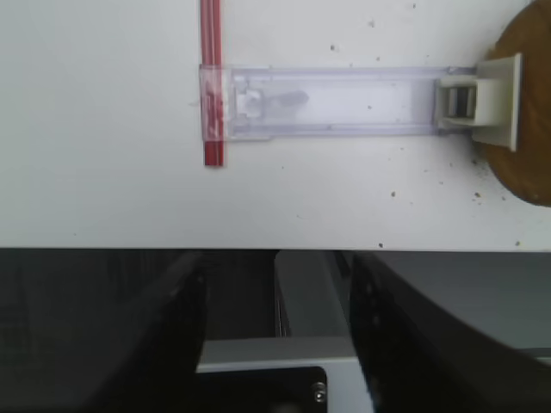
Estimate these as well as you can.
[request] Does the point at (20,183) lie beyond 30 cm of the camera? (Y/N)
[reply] N.
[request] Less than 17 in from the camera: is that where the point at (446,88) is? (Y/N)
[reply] Y.
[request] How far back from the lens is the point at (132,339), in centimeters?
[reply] Around 7.5 cm.
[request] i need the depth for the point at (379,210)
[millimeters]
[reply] It's roughly 235 mm from the lens.
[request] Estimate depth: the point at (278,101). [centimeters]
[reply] 22.2 cm, roughly.
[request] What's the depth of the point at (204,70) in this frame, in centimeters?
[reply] 21.9 cm from the camera.
